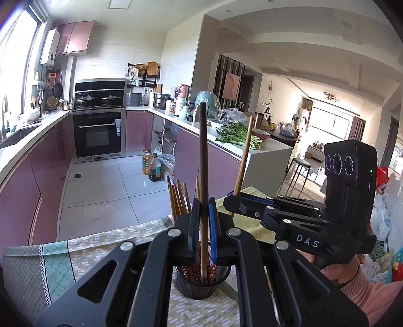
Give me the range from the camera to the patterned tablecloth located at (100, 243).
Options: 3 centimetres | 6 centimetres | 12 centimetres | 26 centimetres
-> 26 centimetres
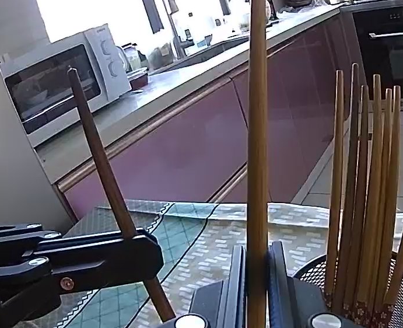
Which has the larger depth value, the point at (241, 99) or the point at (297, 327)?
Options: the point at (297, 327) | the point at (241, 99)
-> the point at (241, 99)
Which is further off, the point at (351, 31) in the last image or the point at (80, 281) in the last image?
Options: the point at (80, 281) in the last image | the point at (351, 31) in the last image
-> the point at (351, 31) in the last image
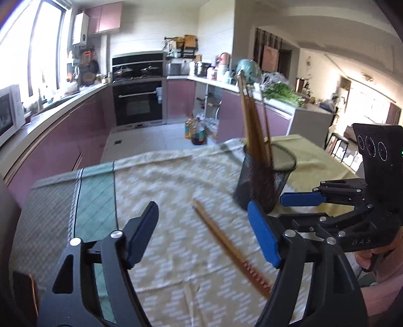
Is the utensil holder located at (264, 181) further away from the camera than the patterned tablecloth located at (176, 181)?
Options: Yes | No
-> No
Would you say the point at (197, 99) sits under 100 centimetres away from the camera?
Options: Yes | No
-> No
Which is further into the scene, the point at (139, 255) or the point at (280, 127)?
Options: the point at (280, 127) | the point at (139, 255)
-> the point at (280, 127)
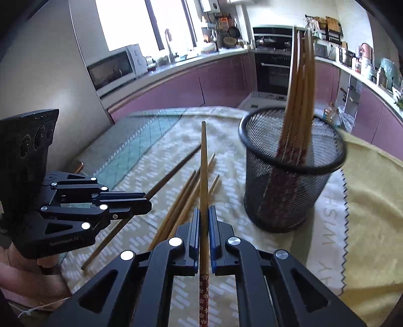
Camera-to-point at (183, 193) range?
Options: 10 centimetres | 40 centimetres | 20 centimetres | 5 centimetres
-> 20 centimetres
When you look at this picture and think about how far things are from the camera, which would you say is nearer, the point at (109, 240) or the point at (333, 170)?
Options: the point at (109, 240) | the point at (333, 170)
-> the point at (333, 170)
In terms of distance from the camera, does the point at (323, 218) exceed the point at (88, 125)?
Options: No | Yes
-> No
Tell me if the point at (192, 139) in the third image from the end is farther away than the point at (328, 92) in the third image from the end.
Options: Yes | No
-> No
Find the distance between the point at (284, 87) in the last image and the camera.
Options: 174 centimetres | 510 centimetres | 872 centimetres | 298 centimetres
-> 174 centimetres
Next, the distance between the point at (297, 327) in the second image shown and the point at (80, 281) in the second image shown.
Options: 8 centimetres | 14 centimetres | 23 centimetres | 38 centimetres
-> 8 centimetres
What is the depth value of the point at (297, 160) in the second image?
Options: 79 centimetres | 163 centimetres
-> 163 centimetres
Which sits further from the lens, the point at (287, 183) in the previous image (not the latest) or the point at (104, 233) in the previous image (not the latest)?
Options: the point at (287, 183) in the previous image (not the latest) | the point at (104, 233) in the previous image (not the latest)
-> the point at (287, 183) in the previous image (not the latest)
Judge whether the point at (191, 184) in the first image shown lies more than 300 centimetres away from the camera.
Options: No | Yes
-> No
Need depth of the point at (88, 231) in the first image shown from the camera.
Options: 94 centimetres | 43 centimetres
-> 94 centimetres
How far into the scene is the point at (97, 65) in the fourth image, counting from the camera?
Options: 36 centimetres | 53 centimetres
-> 53 centimetres
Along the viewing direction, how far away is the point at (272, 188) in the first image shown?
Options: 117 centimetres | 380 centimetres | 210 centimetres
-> 117 centimetres
